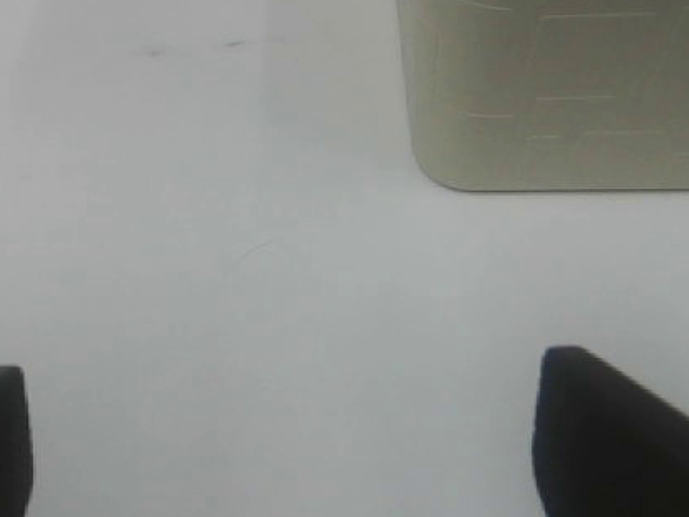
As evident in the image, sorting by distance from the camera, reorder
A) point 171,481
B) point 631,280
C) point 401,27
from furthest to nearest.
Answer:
point 401,27 → point 631,280 → point 171,481

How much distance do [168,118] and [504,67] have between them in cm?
21.8

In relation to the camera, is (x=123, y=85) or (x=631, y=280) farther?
(x=123, y=85)

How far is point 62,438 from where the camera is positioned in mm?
379

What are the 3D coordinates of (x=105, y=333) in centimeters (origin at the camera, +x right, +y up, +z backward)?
(-12.0, -3.8, -41.1)

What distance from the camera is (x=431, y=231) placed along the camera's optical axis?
45.0cm

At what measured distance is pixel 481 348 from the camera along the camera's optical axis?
16.12 inches

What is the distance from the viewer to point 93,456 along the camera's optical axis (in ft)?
1.228

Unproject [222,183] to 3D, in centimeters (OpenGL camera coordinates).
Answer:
(-7.0, 4.3, -46.9)

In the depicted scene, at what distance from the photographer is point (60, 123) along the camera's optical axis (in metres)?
0.495

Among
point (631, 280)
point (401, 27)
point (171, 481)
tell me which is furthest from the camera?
point (401, 27)

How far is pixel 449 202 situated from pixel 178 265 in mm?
152

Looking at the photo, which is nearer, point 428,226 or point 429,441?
point 429,441

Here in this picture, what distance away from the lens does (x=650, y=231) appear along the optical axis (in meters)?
0.451

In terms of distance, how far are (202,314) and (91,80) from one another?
0.645ft

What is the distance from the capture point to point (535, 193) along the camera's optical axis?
0.464 metres

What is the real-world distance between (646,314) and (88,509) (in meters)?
0.276

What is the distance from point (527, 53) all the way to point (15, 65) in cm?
33.8

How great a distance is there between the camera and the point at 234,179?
47.0 cm

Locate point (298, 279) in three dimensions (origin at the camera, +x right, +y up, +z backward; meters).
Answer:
(-0.024, -0.011, -0.431)

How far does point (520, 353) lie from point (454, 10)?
0.164 metres

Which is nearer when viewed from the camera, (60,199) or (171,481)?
(171,481)

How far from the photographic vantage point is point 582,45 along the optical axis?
0.363 metres
